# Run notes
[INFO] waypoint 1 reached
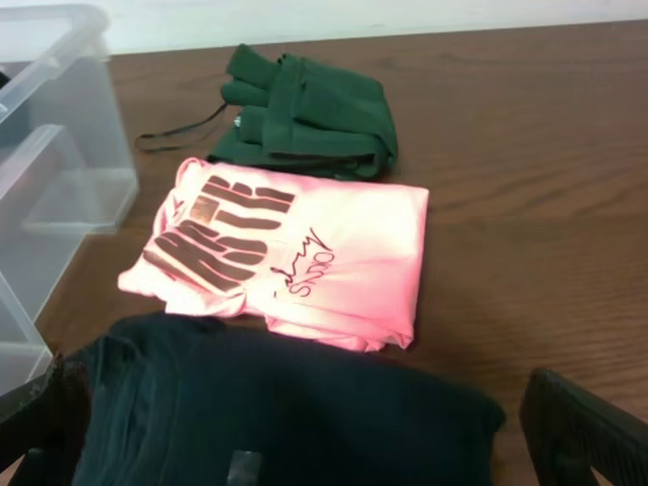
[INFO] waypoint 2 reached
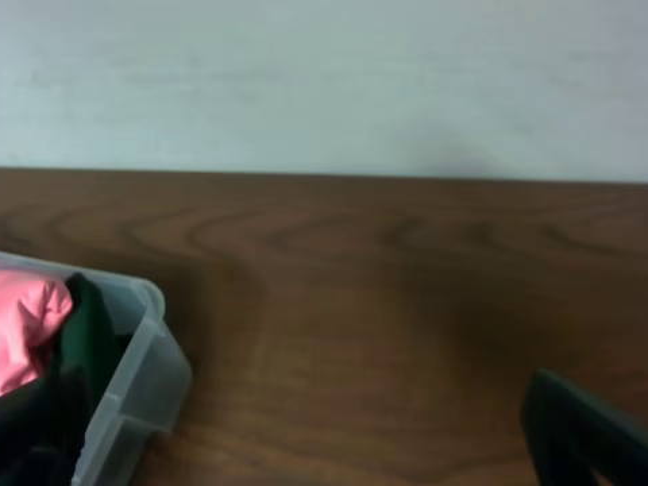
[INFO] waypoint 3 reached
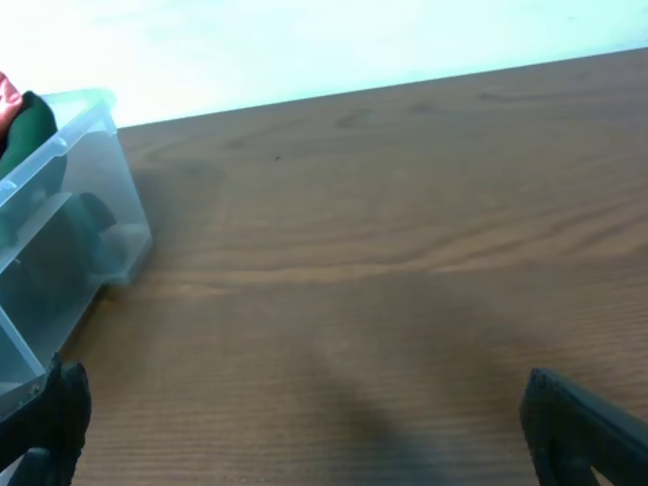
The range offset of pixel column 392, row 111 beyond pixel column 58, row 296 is 21.9 cm.
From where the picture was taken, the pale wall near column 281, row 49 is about 56.6 cm away.
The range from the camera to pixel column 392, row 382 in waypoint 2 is 40.8 cm.
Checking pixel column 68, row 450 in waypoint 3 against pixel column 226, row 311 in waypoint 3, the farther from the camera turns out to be pixel column 226, row 311 in waypoint 3.
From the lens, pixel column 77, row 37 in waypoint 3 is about 55.2 cm away.
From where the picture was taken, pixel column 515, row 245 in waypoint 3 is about 32.9 cm away.
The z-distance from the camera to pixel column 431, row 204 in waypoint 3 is 38.1 cm.
